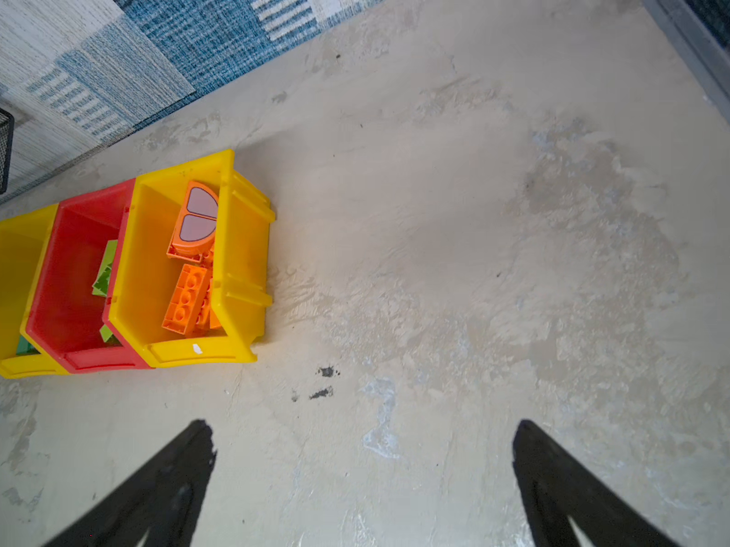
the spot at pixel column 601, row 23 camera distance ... 287 mm
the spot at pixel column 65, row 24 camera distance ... 371 mm
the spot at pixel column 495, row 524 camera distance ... 219 mm
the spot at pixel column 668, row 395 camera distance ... 208 mm
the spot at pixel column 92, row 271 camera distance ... 364 mm
